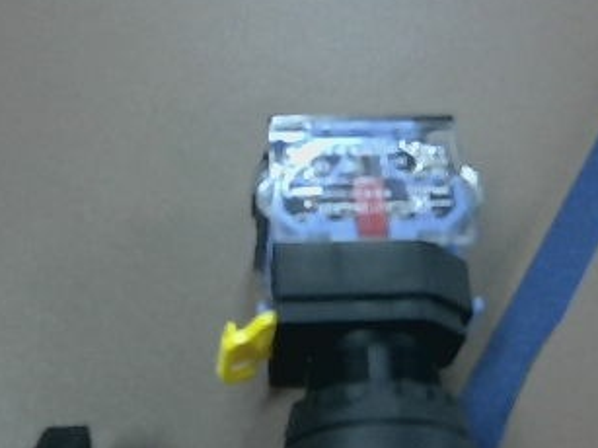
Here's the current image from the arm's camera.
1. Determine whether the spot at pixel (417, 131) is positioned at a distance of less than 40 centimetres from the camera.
Yes.
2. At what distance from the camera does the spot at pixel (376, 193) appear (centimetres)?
15.0 centimetres.
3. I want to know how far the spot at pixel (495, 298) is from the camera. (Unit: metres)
0.172 metres.
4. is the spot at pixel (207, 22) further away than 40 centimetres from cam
No.
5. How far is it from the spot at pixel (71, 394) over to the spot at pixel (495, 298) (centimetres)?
8.0 centimetres.
